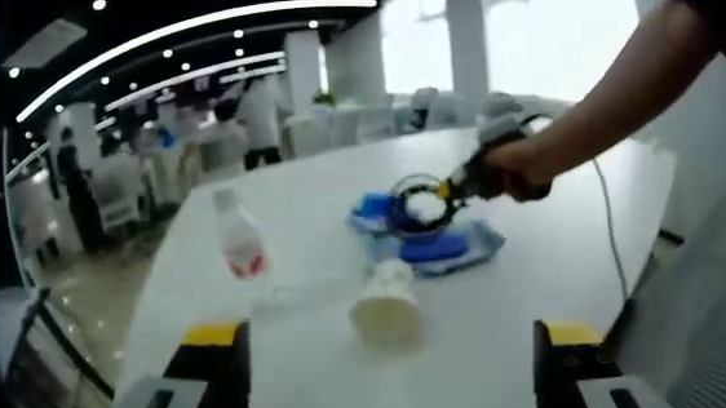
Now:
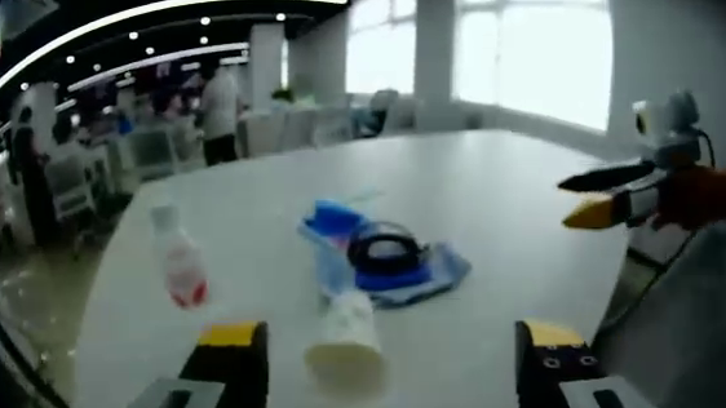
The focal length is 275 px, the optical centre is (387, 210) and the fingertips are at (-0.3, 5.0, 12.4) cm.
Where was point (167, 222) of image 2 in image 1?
[227, 202]
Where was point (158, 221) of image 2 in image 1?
[219, 203]
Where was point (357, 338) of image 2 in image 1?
[397, 293]
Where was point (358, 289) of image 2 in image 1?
[400, 260]
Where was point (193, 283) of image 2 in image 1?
[250, 255]
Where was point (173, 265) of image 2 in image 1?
[233, 240]
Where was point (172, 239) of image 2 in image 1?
[232, 217]
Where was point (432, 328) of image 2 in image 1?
[467, 294]
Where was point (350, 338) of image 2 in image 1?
[391, 293]
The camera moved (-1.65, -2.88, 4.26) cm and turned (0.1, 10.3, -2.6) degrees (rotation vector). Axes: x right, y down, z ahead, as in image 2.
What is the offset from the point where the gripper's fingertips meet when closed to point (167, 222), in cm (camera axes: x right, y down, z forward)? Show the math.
Match in image 1: (227, 202)
Lens distortion: too large to triangulate
Depth by eye ≈ 20.5 cm
Right of the camera ≈ -21.7 cm
Down from the camera ≈ 1.2 cm
From the fingertips = (right, down, depth) - fingertips = (-21.7, 1.2, 20.5) - (-0.3, 5.0, 12.4) = (-21.4, -3.8, 8.1) cm
Would closing now pinch that exact spot? no
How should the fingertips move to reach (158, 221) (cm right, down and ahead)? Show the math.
Match in image 1: (219, 203)
Lens distortion: too large to triangulate
Depth by eye ≈ 19.8 cm
Right of the camera ≈ -22.4 cm
Down from the camera ≈ 1.1 cm
From the fingertips = (right, down, depth) - fingertips = (-22.4, 1.1, 19.8) - (-0.3, 5.0, 12.4) = (-22.1, -3.9, 7.4) cm
Would closing now pinch that exact spot? no
